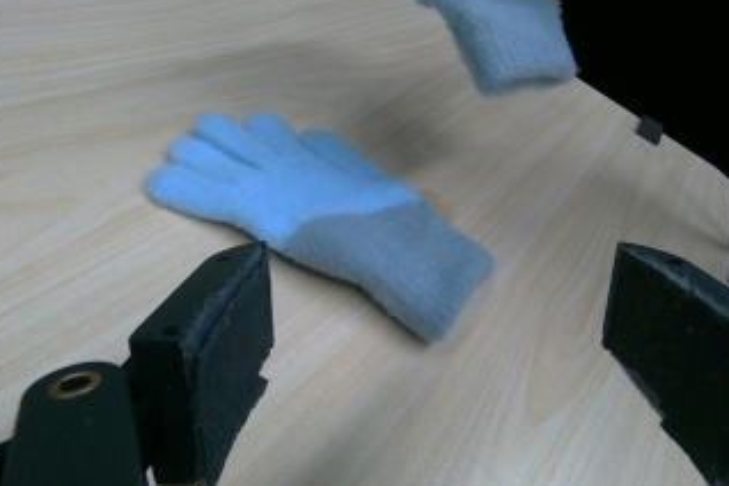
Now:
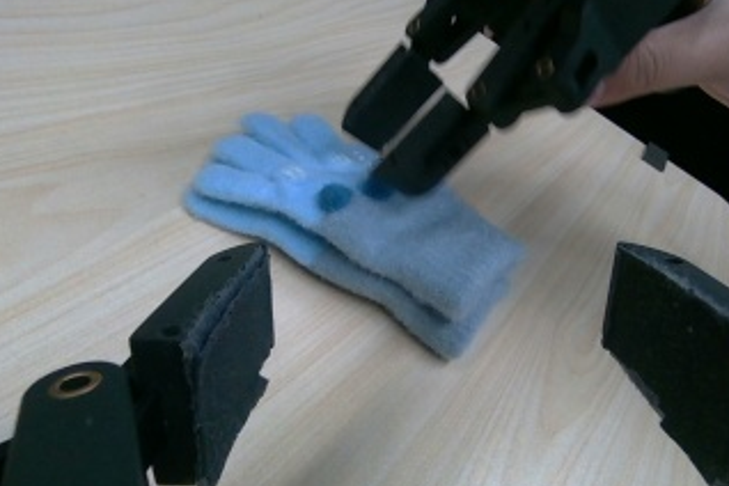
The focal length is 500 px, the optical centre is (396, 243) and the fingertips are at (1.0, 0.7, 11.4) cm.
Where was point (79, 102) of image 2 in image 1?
[33, 85]
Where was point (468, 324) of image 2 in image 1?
[451, 304]
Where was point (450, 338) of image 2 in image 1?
[432, 319]
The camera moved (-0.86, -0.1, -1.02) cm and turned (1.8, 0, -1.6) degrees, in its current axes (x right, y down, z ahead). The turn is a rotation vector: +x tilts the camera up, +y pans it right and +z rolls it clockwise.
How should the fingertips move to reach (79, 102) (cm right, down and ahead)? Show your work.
Same point in image 1: (33, 85)
Lens distortion: small
Without the rotation = (33, 85) rotated by (-1.8, 0, 1.6) degrees = (41, 92)
Disparity in x = 41 - 79 = -38 px
Pixels from centre = 41 - 396 = -355 px
Depth = (focal length × move right - pixels from centre × move ahead) / disparity = (500 × (-0.86) - (-355) × (-1.02)) / (-38) = (-430 - 362.1) / (-38) = -792.1 / (-38) = 20.8 cm
Right of the camera ≈ -13.4 cm
Down from the camera ≈ -6.0 cm
From the fingertips = (right, down, depth) - fingertips = (-13.4, -6.0, 20.8) - (1.0, 0.7, 11.4) = (-14.4, -6.7, 9.4) cm
Between the fingers? no
